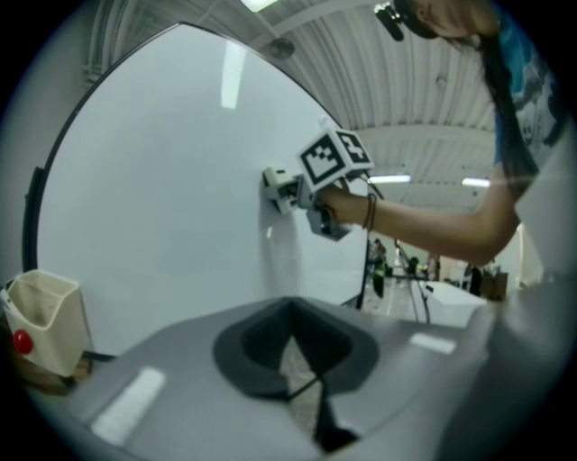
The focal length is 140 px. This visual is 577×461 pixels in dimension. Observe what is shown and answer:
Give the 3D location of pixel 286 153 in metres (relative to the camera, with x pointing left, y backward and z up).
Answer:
(0.010, -0.346, 0.212)

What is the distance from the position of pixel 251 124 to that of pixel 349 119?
6.900 ft

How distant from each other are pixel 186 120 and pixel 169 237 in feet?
0.739

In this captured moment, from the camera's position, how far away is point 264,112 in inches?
11.70

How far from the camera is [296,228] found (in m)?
0.366

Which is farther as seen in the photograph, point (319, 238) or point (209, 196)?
point (319, 238)

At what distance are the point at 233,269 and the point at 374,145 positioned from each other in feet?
9.206

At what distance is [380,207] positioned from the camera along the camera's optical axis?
0.600 feet

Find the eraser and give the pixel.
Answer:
(275,184)

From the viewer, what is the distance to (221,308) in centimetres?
23.5

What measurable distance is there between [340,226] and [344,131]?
0.497 ft

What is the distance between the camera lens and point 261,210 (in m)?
0.297

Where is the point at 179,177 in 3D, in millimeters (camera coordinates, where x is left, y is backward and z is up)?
(190, -189, 91)

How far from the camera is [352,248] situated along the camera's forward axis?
0.628 m

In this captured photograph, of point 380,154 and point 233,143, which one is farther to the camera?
point 380,154

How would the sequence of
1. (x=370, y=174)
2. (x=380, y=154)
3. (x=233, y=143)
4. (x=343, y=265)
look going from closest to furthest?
(x=233, y=143) → (x=343, y=265) → (x=380, y=154) → (x=370, y=174)

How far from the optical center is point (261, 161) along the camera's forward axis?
0.296 metres

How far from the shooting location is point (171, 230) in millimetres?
184
